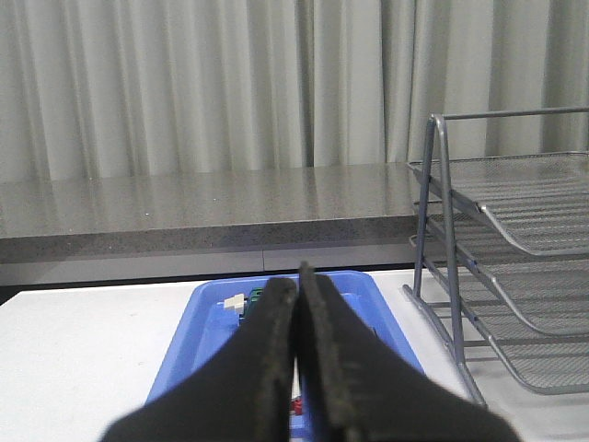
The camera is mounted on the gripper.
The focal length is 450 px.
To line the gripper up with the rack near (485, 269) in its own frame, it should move 17.6 cm right and 12.9 cm down.
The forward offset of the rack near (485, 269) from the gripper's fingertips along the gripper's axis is 26.6 cm.
